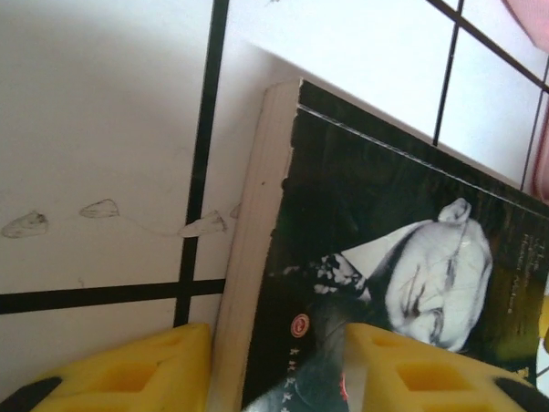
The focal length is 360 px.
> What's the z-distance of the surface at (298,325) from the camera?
0.090 metres.
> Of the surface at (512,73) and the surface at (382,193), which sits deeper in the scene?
The surface at (512,73).
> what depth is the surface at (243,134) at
0.089 metres.
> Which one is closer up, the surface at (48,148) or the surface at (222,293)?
The surface at (48,148).
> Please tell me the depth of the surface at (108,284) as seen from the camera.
0.075 metres.
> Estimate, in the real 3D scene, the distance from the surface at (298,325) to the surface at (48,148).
0.067 metres.
